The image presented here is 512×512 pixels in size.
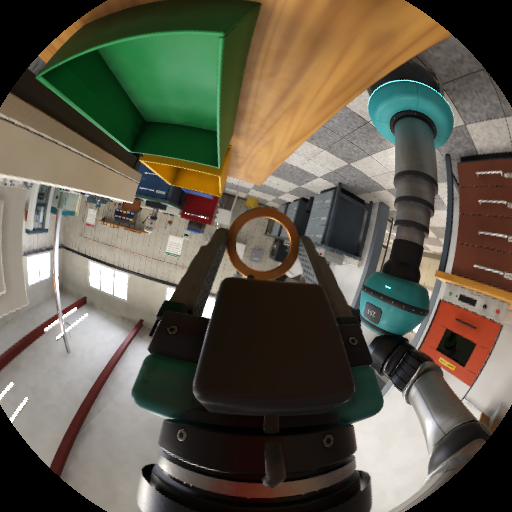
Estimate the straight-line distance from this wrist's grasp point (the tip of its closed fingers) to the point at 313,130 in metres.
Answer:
0.232

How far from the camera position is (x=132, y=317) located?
467.4 centimetres

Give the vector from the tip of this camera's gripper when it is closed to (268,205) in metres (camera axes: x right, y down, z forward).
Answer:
(0.349, -1.421, 4.764)

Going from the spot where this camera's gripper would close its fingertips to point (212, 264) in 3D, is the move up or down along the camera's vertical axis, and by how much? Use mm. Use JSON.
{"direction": "down", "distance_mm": 21}

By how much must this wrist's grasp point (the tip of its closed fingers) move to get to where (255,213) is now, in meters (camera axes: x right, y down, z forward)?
(-0.007, -0.022, -0.013)

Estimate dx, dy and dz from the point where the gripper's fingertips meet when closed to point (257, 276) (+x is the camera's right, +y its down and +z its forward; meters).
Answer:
(-0.005, 0.035, -0.002)

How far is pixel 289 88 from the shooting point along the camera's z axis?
15.9cm

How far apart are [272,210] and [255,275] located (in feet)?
0.201

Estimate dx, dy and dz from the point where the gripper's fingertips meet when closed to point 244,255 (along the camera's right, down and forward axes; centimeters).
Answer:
(-33.2, 0.2, 486.9)

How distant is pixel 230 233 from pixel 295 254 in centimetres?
6.2

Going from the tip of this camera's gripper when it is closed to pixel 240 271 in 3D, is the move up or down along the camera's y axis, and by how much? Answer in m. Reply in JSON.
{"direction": "down", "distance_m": 0.030}

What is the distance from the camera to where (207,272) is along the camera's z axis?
0.340 ft

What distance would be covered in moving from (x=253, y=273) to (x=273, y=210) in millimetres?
60

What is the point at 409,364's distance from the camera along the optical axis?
0.239 meters

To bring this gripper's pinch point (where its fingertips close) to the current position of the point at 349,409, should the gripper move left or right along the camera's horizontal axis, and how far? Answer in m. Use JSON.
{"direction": "right", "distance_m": 0.020}

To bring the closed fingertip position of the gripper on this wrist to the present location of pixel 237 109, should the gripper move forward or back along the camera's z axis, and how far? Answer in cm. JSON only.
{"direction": "forward", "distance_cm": 6.5}

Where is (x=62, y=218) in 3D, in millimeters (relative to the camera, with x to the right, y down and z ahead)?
(-6722, -1303, 3446)

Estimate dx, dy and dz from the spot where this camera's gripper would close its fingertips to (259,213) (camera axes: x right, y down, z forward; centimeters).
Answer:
(-0.4, -2.2, -1.4)

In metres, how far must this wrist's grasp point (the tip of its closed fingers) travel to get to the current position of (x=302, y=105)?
0.212

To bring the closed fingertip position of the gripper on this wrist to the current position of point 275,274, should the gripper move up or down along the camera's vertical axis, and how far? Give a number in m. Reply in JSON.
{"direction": "down", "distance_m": 0.033}
